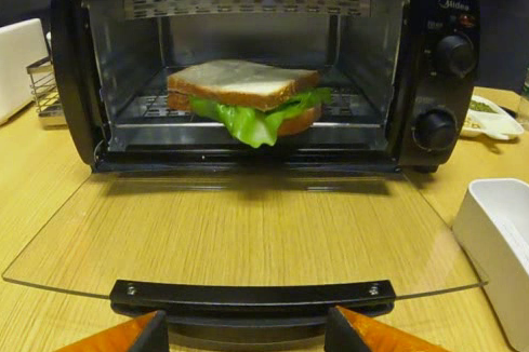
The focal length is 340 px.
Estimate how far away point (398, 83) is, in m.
0.24
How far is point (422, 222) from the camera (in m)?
0.24
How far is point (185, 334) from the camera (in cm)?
15.3
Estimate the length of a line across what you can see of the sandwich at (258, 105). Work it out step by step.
True size ≈ 13.2 cm
Endpoints: (168, 92), (320, 114)
Size in the image = √((320 - 168)² + (114 - 92)²) = 154 px
